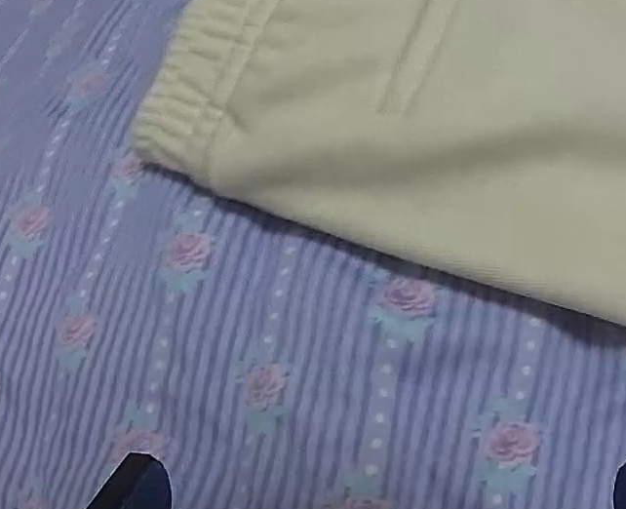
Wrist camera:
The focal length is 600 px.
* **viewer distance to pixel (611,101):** 9in.
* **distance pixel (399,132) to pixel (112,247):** 6in.
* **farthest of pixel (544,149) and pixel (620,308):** Pixel (544,149).
